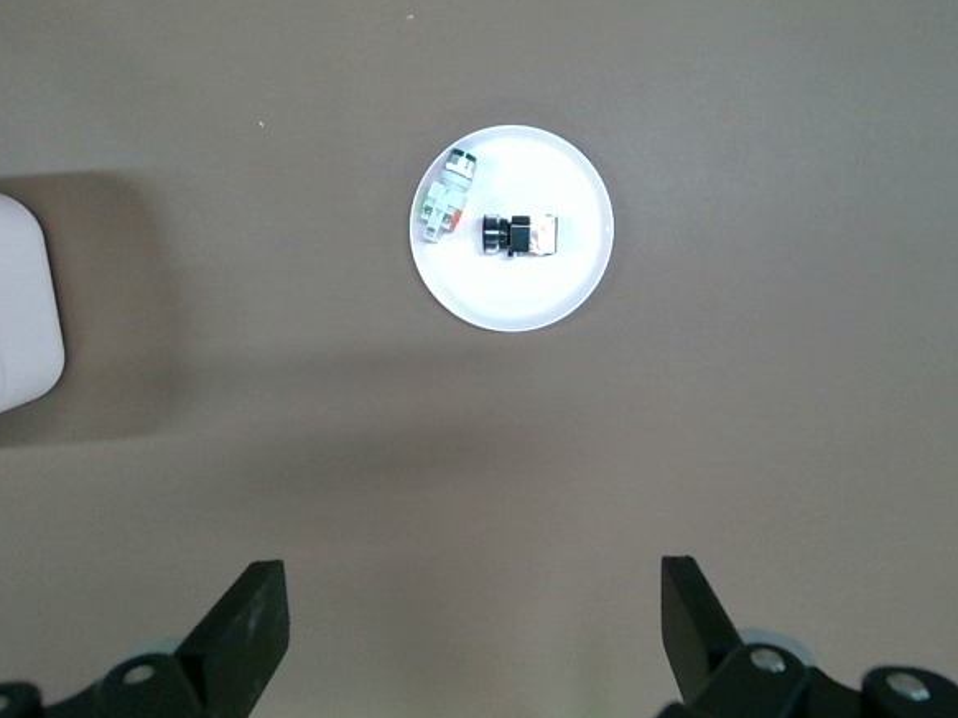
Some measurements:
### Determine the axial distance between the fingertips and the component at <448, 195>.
0.412m

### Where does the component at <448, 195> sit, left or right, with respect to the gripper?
left

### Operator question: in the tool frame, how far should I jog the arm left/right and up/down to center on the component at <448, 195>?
0.044m to the left and 0.138m up

